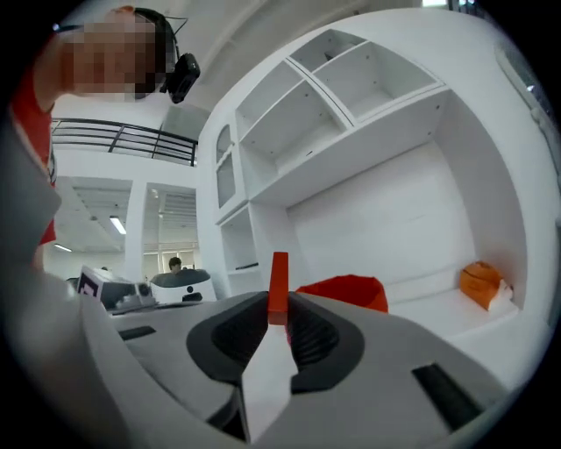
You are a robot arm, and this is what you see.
Q: Quick one: depth of the surface at (229, 281)? Give it in centimeters. Leave out the unit.
A: 56.3
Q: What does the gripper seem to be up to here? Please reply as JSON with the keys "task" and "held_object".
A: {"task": "handling an object in front of a white shelving unit", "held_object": "a slim item with an orange-red end and a white lower part"}
Q: Please identify which of the container at (345, 291) and the surface at (396, 171) is nearest the camera.
A: container at (345, 291)
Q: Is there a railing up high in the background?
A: Yes, a dark one.
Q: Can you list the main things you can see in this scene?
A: Gripper, white shelves, red object, orange-and-white packet, people, railing
Q: Find how much deeper the surface at (200, 272) is than the surface at (169, 292) in this image. Give it in centimeters. Leave out the unit.
A: 26.7
Q: How much is the distance from the surface at (330, 260) to the container at (345, 291)? Give it in centimeters. Leave out the unit.
A: 25.9
